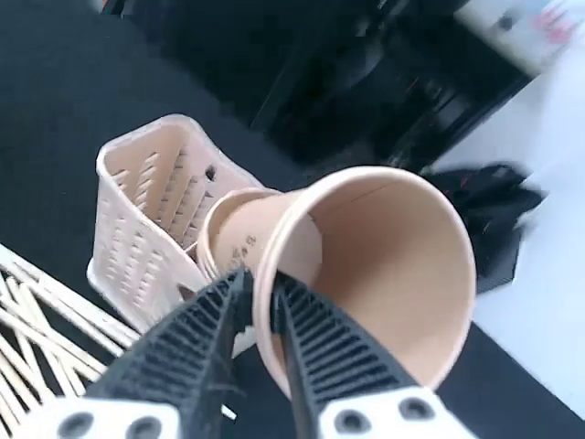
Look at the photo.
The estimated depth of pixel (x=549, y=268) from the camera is ninety-eight centimetres.
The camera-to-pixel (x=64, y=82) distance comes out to forty-two centimetres.
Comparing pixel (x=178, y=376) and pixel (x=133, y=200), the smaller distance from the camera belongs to pixel (x=178, y=376).
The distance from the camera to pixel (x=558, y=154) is one hundred six centimetres.
